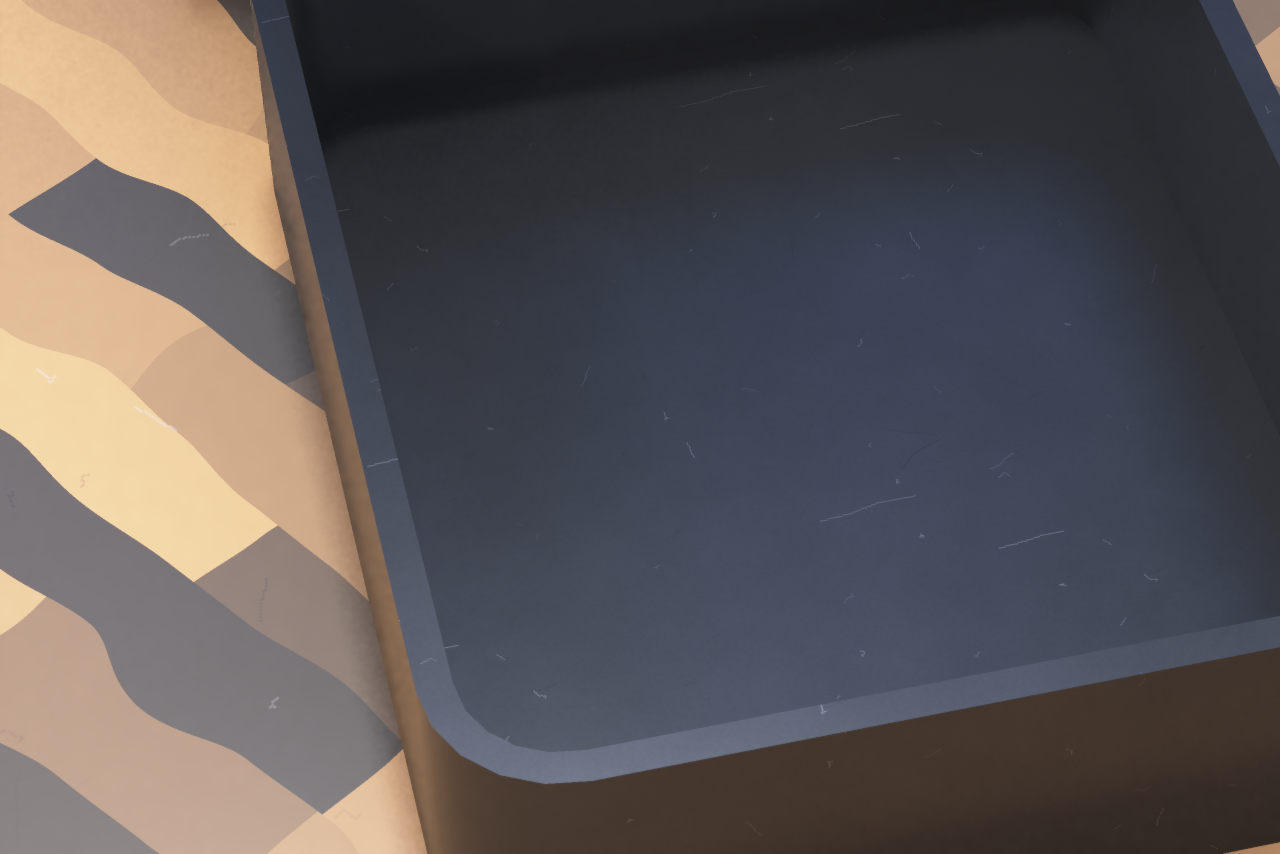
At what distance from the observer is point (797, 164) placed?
3.187 feet

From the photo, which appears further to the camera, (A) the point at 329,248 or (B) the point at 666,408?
(B) the point at 666,408

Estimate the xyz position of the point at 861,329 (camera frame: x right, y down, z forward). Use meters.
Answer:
(0.055, -0.024, 0.933)

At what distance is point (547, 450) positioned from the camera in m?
0.909

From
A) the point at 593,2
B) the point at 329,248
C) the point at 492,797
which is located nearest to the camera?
the point at 492,797

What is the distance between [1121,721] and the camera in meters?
0.785

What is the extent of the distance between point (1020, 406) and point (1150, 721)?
0.474 ft

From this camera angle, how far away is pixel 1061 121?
3.216ft

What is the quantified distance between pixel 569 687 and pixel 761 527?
0.212 ft

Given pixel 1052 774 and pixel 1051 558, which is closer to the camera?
pixel 1052 774

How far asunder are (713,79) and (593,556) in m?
0.164

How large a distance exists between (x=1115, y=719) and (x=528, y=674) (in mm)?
147

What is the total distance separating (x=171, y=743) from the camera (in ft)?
2.810

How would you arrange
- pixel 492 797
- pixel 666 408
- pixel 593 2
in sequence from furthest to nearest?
pixel 593 2, pixel 666 408, pixel 492 797

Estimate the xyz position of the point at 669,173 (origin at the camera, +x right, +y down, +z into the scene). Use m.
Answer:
(0.008, -0.065, 0.970)

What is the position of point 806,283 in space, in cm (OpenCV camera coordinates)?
(4.1, -3.6, 94.4)

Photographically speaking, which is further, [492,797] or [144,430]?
[144,430]

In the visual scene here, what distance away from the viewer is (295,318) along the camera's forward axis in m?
0.943

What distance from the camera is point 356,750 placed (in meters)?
0.854

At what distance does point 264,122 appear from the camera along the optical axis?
0.990 meters

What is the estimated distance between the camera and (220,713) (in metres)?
0.862

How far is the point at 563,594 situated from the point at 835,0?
0.671 feet

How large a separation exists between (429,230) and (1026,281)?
0.151 meters
